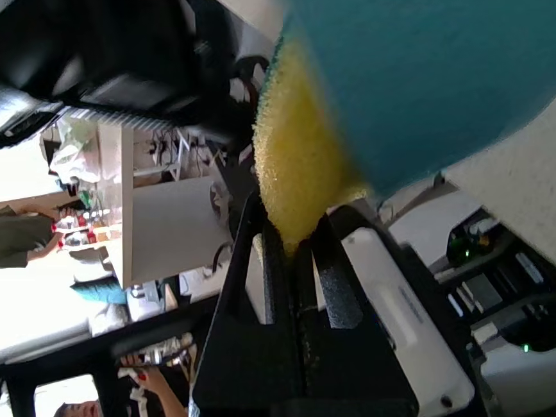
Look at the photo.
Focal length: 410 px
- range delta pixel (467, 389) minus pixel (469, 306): -50 centimetres
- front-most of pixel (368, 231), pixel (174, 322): pixel (174, 322)
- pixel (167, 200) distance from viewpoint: 213 centimetres
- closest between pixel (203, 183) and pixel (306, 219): pixel (306, 219)
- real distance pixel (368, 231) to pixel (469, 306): 56 centimetres
